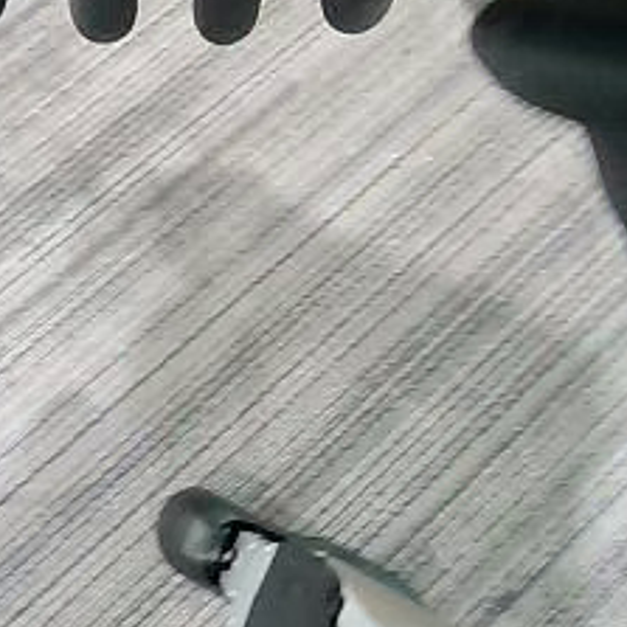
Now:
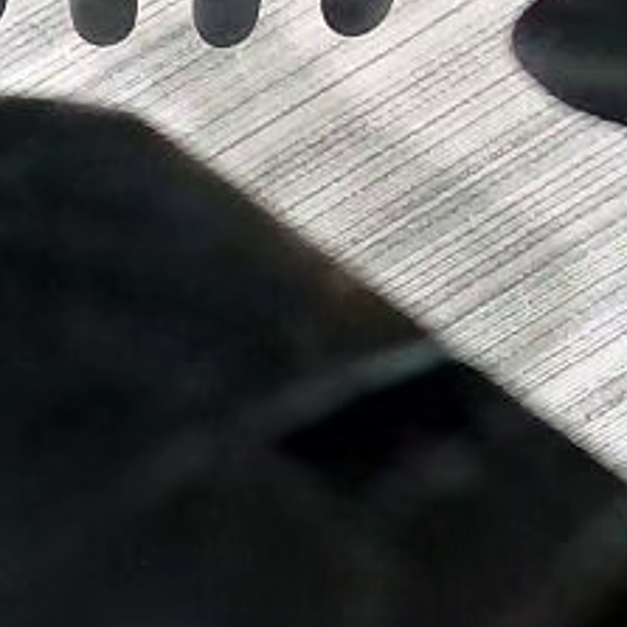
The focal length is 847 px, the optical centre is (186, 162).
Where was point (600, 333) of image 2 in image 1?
[622, 470]
